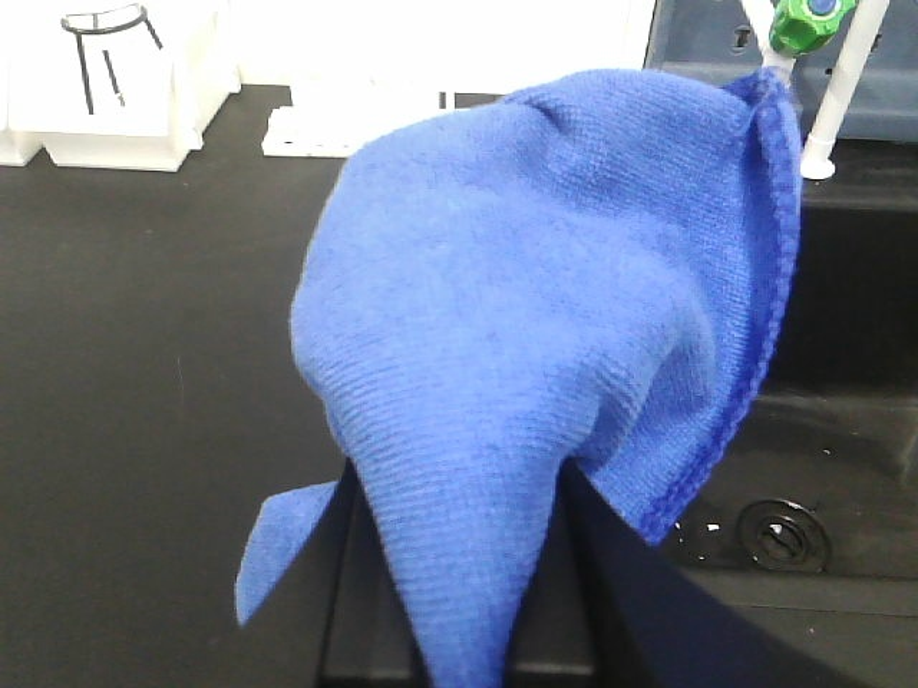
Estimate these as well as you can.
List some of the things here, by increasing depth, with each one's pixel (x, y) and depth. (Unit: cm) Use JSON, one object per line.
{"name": "white plastic container", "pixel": [357, 72], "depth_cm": 69.7}
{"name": "white plastic container", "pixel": [145, 99], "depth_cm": 72.7}

